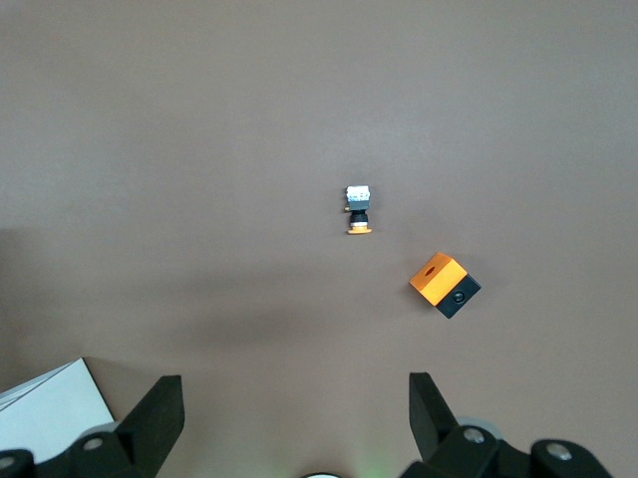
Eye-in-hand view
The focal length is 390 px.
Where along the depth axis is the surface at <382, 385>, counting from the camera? I'd estimate 68.3 centimetres.
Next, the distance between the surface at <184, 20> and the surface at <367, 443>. Roughly 78.5 centimetres.
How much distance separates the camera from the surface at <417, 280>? Roughly 63.3 centimetres.
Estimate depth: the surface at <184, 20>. Close to 60.7 centimetres.
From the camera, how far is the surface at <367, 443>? 69.7 centimetres or so.
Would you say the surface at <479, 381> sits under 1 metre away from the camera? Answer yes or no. Yes
